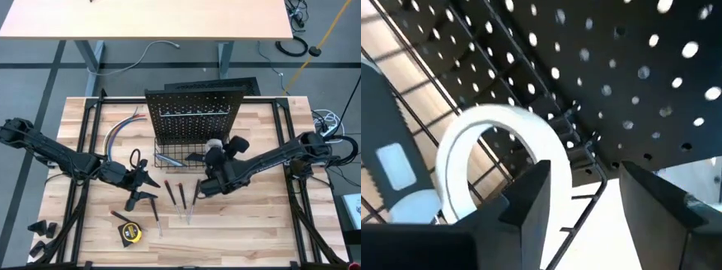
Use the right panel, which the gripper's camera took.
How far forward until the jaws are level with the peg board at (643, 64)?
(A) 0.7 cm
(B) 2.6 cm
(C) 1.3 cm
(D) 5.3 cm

(D) 5.3 cm

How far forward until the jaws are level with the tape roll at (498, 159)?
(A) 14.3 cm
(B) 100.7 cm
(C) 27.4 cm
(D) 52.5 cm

(A) 14.3 cm

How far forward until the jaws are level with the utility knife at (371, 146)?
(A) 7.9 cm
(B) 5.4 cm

(B) 5.4 cm

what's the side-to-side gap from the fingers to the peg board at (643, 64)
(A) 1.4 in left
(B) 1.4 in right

(B) 1.4 in right

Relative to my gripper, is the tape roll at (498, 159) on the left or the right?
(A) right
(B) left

(B) left

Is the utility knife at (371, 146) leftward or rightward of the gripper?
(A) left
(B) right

(A) left

